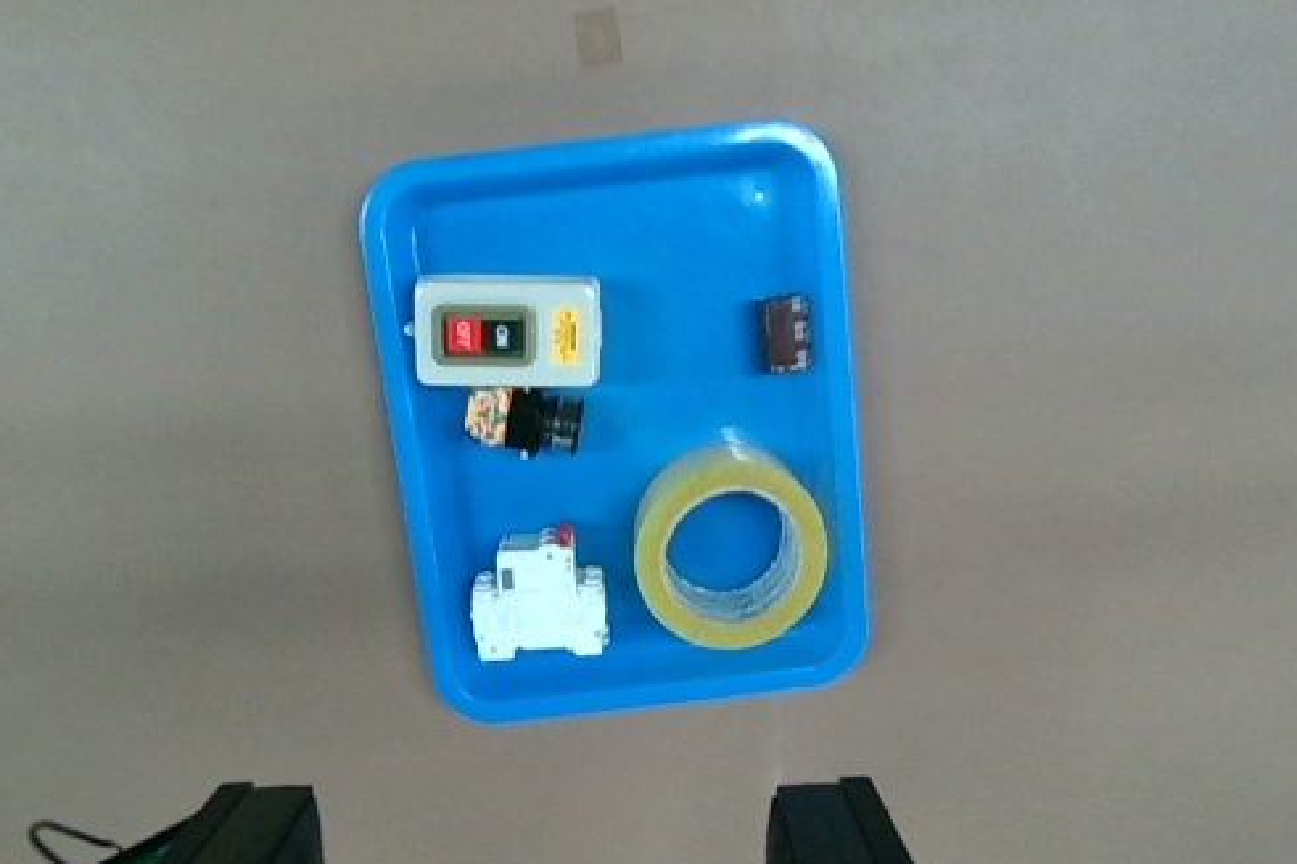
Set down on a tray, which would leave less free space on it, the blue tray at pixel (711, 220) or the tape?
The blue tray.

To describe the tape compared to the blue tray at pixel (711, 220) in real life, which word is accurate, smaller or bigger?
Smaller.

